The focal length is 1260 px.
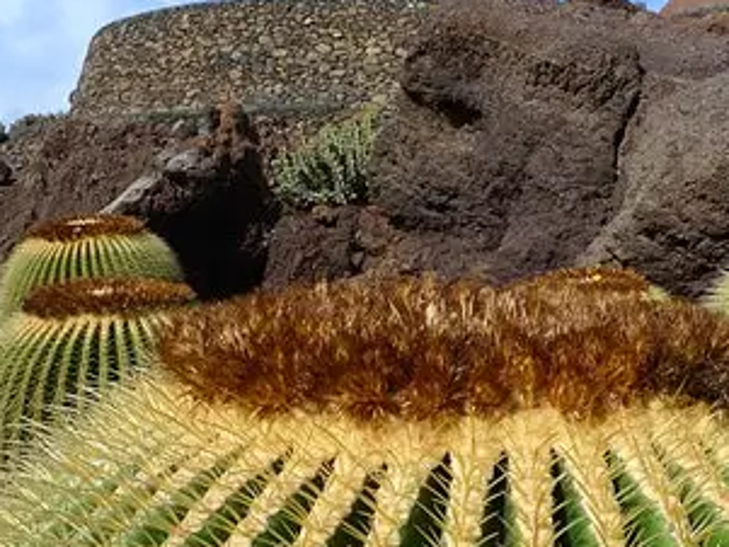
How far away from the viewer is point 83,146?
14.0 m

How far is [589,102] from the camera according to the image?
8.84 m

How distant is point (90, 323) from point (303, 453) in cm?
409

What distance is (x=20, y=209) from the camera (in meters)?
14.7

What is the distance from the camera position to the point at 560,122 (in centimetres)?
895

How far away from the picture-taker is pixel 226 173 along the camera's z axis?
38.1ft

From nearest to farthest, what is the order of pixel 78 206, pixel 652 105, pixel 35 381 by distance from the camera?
pixel 35 381, pixel 652 105, pixel 78 206

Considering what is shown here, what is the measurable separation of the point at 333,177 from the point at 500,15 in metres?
5.13

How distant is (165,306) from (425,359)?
4.19m

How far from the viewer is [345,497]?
4.85ft

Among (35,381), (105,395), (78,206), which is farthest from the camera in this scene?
(78,206)

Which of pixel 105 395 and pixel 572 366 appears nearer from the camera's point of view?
pixel 572 366

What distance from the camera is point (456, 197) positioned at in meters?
9.52

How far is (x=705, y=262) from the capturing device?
7222mm

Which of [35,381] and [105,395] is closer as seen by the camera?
[105,395]

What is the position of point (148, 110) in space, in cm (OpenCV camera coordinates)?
(-386, -295, 2333)

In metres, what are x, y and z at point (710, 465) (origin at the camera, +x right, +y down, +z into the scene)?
(0.42, 0.24, 1.51)

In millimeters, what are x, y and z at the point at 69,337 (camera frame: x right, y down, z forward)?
(-1241, 273, 5479)

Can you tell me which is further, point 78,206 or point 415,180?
point 78,206

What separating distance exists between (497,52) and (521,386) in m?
7.79

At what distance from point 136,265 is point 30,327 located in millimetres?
2259

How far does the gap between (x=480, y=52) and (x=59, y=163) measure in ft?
21.5

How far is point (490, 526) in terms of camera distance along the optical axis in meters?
1.45
